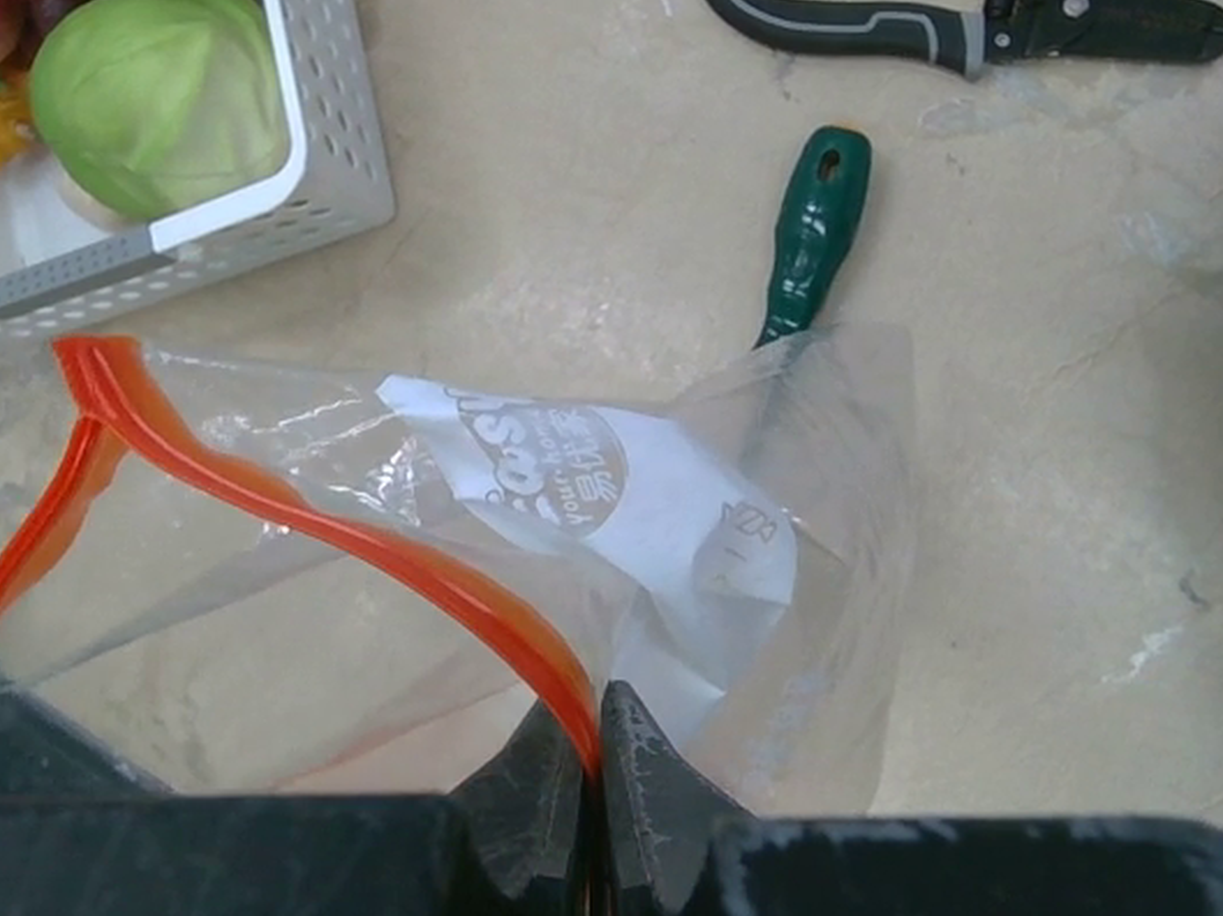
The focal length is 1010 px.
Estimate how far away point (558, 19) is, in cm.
39.2
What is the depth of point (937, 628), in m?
0.346
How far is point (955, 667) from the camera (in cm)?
34.3
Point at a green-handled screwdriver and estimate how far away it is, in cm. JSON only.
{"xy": [817, 225], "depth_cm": 33.8}
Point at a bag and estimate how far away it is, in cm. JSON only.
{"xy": [273, 660], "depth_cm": 41.8}
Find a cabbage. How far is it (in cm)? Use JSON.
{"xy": [158, 93], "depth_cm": 32.8}
